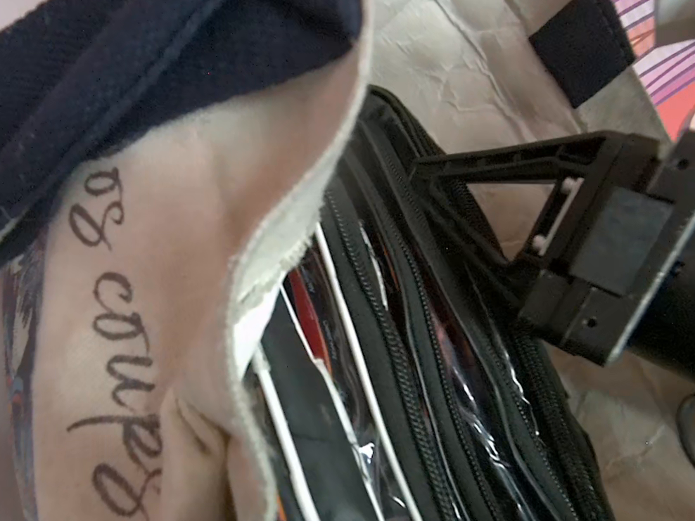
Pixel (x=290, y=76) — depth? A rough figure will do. 8 cm
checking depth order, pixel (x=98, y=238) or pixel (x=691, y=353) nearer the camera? pixel (x=98, y=238)
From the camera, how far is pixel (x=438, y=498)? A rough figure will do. 17 cm
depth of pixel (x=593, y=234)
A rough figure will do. 17 cm
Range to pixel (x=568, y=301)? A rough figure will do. 17 cm
